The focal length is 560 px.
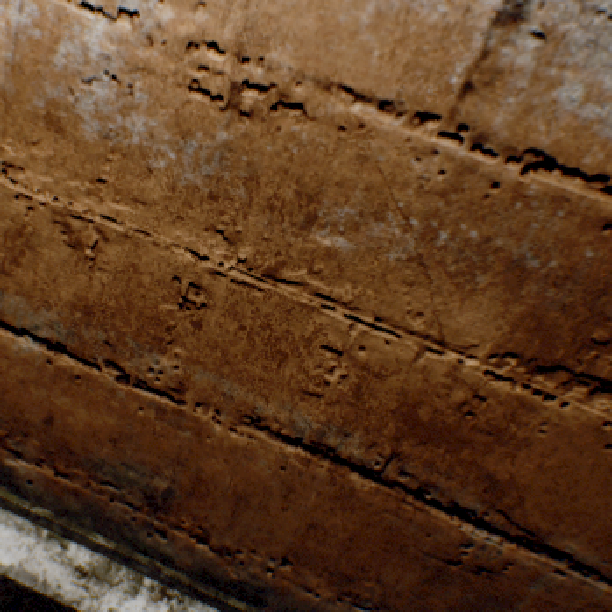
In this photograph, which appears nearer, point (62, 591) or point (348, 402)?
point (348, 402)

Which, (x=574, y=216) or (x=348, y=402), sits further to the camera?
(x=348, y=402)

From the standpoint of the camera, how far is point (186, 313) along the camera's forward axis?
1.04 metres

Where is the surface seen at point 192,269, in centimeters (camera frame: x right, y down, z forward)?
(-21, -7, 100)

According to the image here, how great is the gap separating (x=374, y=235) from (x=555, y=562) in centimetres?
71

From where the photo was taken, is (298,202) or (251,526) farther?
(251,526)

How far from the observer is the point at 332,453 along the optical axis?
43.8 inches

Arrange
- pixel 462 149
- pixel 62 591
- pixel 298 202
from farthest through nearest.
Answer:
pixel 62 591 > pixel 298 202 > pixel 462 149

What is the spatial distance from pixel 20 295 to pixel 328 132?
2.25 ft

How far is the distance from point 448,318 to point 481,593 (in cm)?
60

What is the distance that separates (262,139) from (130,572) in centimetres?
102

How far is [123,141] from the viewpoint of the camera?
3.03 ft

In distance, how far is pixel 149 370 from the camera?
1.10 m

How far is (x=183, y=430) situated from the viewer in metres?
1.14

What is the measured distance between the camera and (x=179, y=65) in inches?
34.0

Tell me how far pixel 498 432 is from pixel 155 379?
64 centimetres

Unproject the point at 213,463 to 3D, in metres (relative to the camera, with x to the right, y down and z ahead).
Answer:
(-0.20, 0.32, 1.16)

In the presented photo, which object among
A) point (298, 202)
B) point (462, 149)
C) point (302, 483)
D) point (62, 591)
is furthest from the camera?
point (62, 591)

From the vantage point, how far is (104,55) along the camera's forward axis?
870mm

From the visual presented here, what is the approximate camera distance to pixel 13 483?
4.16 ft

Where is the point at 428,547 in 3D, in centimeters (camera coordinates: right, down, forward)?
(23, 47, 117)

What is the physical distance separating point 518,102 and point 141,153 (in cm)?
59

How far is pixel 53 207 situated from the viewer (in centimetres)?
99
